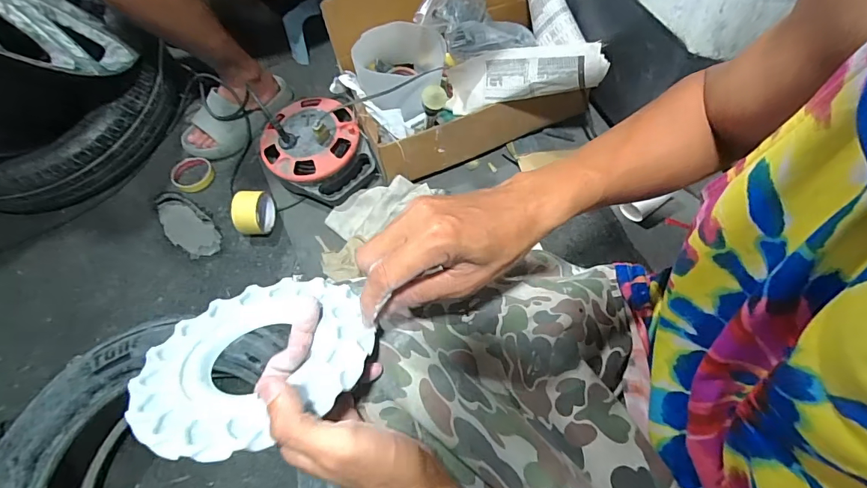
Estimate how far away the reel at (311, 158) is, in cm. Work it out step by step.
Edge pixels: (285, 106), (346, 198)
True span ≈ 22.8 cm
Span in the image = √((346 - 285)² + (198 - 106)²) = 110 px
Focal length ≈ 430 px
Depth = focal length · true span / span in the image = 430 · 22.8 / 110 = 89.1 cm
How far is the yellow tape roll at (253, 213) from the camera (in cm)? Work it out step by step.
Edge pixels: (230, 212), (276, 212)
True span ≈ 9.3 cm
Span in the image = 276 - 230 = 46 px
Depth = focal length · true span / span in the image = 430 · 9.3 / 46 = 86.9 cm
